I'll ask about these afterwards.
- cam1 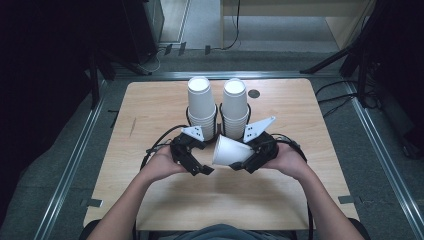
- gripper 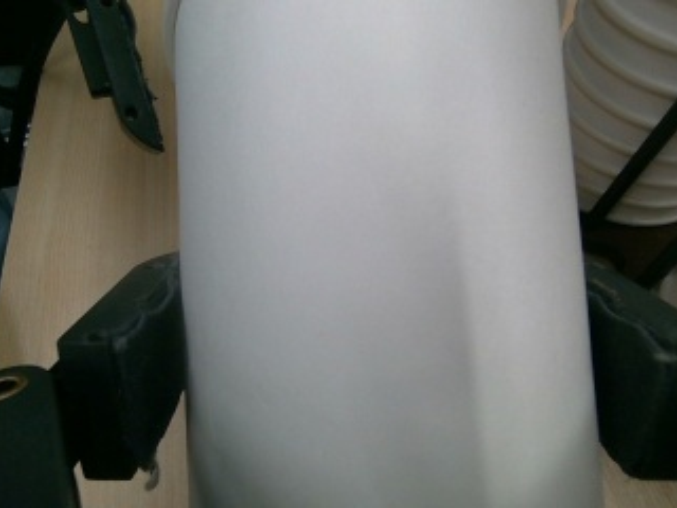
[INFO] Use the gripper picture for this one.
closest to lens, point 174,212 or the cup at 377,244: The cup at 377,244.
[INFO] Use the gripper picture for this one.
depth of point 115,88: 12.6 centimetres.
